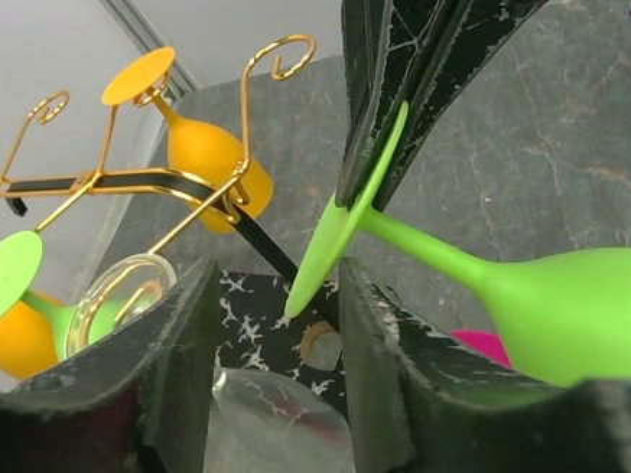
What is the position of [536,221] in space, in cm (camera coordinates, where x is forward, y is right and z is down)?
(55.3, 21.2, -1.5)

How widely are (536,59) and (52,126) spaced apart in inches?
25.72

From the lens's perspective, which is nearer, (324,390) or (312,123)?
(324,390)

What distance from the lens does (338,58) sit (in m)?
0.85

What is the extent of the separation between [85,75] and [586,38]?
701mm

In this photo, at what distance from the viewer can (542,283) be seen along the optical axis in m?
0.17

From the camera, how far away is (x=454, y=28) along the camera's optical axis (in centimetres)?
14.4

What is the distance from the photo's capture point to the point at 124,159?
0.91m

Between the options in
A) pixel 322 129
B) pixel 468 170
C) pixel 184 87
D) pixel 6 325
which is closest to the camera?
pixel 6 325

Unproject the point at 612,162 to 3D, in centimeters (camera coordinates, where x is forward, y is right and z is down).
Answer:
(55.3, 28.7, -7.2)

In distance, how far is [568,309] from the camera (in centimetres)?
16.5

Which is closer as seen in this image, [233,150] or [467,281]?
[467,281]

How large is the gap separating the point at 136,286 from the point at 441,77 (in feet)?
0.65

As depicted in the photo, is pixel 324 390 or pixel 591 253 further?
pixel 324 390

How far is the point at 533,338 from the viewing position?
170mm

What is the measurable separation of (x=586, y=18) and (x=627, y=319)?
637 mm

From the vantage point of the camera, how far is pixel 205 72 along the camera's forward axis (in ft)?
3.34

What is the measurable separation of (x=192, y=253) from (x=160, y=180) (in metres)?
0.39

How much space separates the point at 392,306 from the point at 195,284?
0.138ft

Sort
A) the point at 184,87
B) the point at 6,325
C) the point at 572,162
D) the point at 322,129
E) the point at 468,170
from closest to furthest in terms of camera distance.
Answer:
1. the point at 6,325
2. the point at 572,162
3. the point at 468,170
4. the point at 322,129
5. the point at 184,87

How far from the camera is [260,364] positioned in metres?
0.57

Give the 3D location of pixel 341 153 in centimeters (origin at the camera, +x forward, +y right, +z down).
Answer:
(72.7, 3.3, -10.8)

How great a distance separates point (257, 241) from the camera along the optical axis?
1.288 ft
